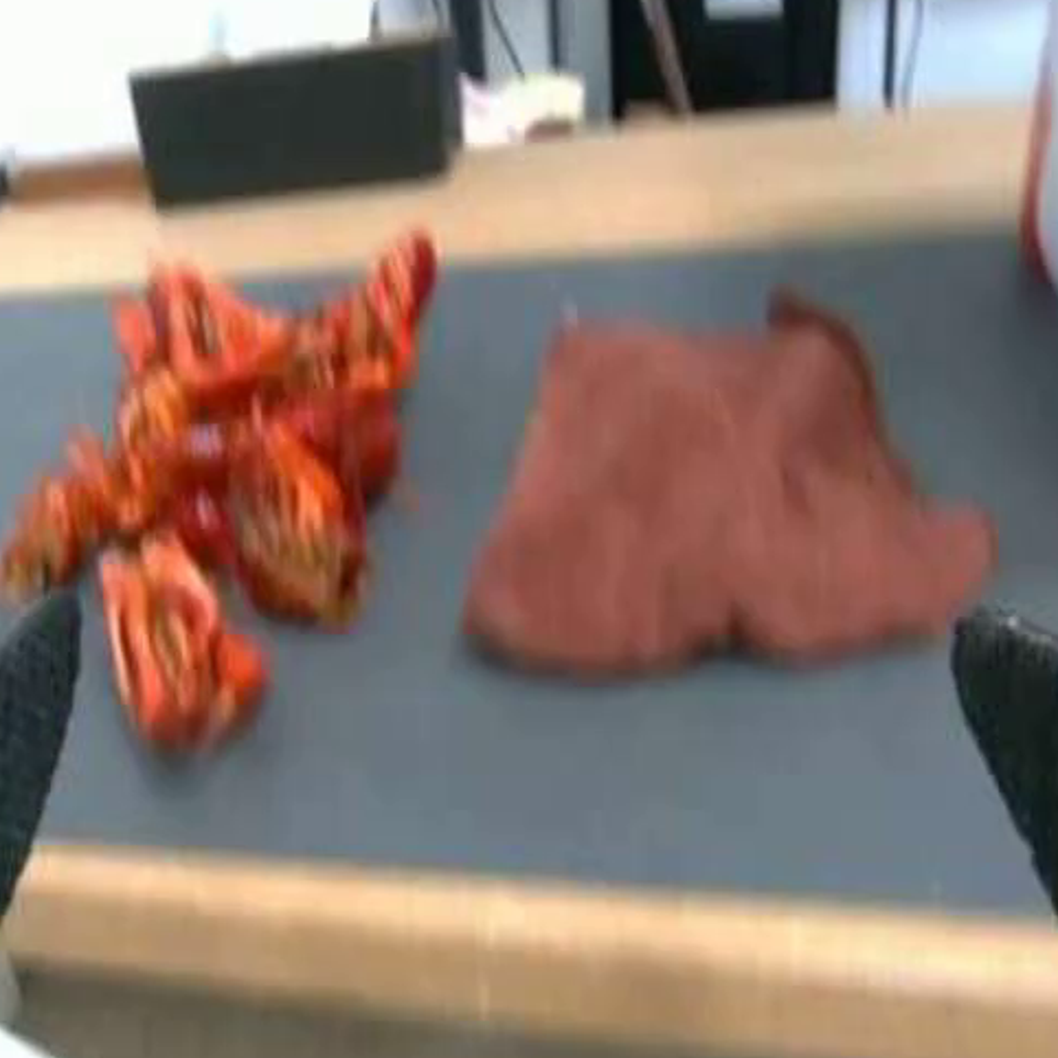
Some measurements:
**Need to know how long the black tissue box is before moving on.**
That's around 24.1 centimetres.

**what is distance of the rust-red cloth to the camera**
Maybe 33.9 centimetres.

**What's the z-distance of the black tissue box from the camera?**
76.8 centimetres from the camera.

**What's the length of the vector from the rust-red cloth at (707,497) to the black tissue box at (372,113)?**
That's roughly 50.5 centimetres.

